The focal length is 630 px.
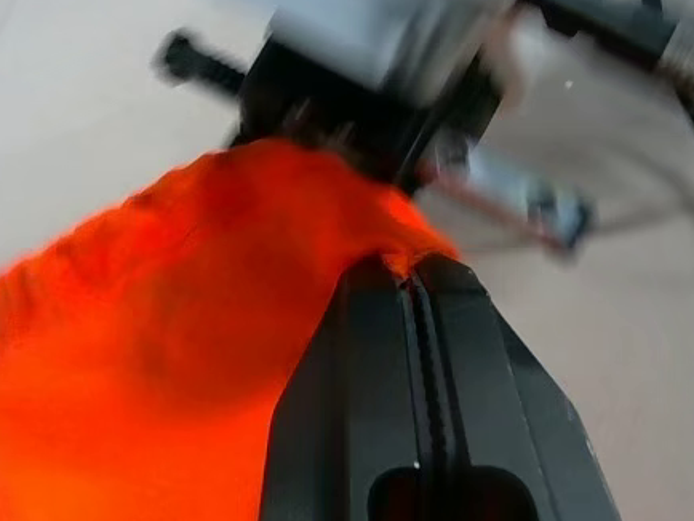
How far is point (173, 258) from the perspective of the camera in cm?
13.3

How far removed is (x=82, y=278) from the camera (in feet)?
0.477

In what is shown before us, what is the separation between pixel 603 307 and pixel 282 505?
0.133 meters

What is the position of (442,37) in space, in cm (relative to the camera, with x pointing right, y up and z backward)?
(1.2, 2.7, -7.5)

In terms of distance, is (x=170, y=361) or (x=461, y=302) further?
(x=170, y=361)

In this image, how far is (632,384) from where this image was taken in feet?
0.507

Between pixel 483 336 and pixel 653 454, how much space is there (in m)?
0.097

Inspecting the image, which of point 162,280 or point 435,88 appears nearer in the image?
point 435,88

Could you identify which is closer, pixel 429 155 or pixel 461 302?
pixel 461 302

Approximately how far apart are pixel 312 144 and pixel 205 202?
0.087 feet

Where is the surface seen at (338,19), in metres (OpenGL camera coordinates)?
(-0.001, 0.029, -0.074)

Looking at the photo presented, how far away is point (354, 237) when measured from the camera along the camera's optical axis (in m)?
0.105

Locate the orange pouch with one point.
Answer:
(162, 381)

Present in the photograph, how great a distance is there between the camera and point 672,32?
8.4cm

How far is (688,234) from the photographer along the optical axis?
0.581 ft

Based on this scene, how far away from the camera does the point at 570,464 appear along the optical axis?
0.060m

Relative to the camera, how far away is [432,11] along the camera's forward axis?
7.1cm

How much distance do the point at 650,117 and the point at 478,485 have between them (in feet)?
0.599
